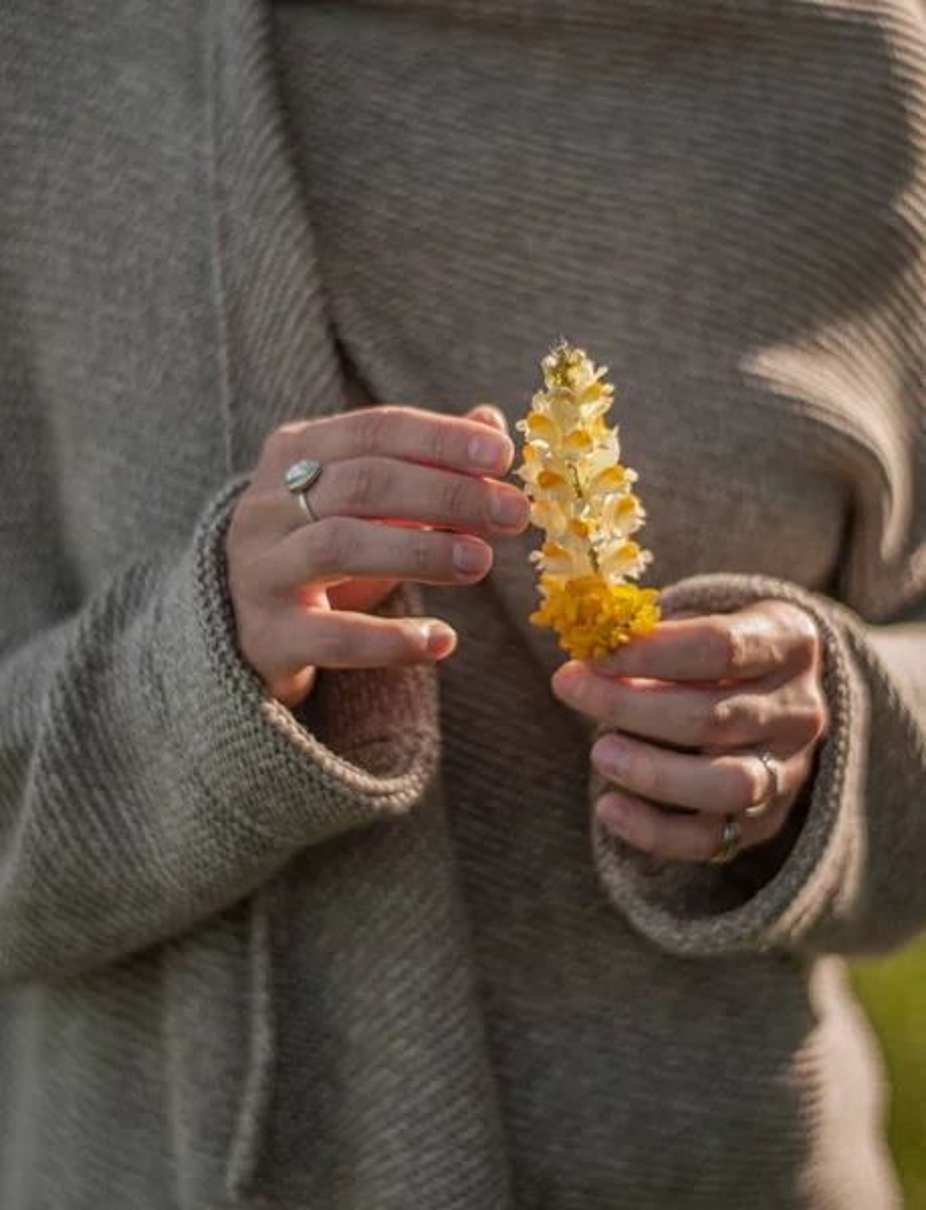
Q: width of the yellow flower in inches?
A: 1.2 inches
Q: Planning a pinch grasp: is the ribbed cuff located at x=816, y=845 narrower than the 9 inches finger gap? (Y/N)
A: Y
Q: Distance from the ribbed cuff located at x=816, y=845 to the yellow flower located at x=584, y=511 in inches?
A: 5.4 inches
